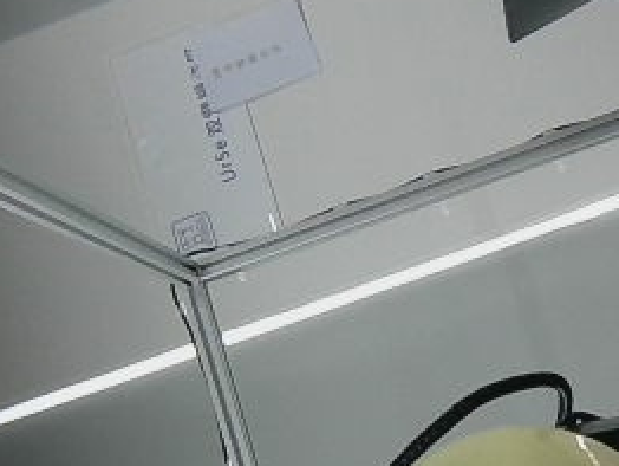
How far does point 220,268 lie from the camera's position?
151.6 centimetres

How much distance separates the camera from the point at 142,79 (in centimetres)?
285.9

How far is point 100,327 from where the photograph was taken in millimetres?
2709

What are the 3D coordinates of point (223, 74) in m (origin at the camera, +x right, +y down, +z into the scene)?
(-0.204, -0.383, 2.804)

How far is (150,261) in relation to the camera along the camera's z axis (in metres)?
1.38

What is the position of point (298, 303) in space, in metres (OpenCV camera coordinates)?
(-0.024, 0.165, 2.568)

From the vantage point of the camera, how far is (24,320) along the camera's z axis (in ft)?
9.09

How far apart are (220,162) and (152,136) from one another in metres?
0.19

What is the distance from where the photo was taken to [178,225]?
9.020 feet

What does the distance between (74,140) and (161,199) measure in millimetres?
281

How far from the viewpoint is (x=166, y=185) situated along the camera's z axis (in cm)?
278.0

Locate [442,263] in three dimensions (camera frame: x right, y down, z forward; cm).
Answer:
(30.3, 6.8, 249.1)

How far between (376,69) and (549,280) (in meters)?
0.68

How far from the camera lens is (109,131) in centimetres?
285.3

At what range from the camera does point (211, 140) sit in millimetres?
2774
